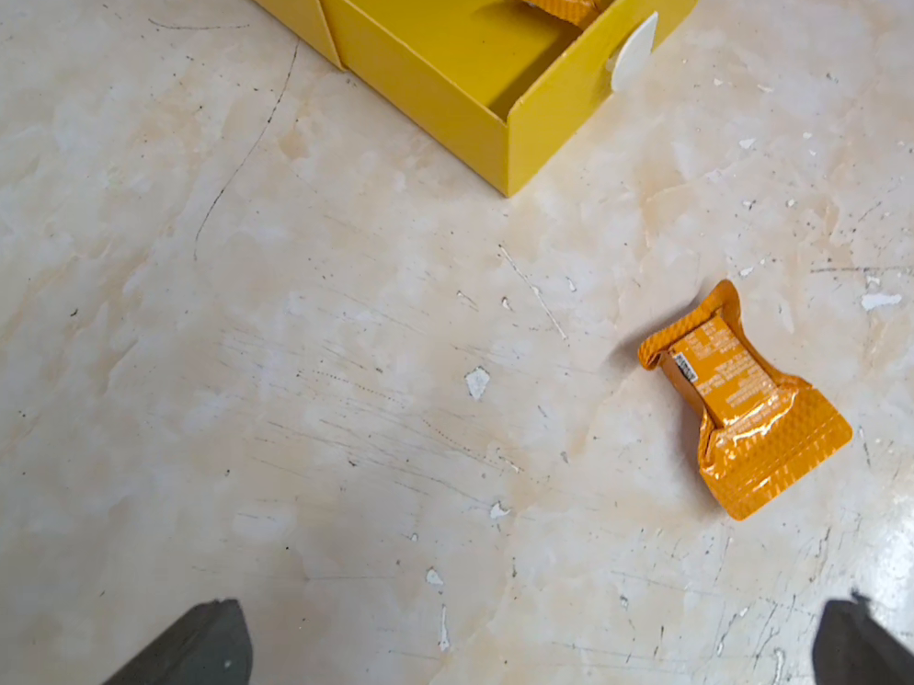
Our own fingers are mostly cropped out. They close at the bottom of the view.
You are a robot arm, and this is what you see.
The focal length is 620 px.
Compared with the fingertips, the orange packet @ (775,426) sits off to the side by 11.2 cm to the right.
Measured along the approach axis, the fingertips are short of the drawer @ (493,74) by 31.1 cm.
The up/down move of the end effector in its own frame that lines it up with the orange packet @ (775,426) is 8.0 cm down.
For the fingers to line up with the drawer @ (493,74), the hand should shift 1.2 cm to the left.
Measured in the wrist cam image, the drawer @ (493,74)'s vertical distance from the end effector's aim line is 3.1 cm up.
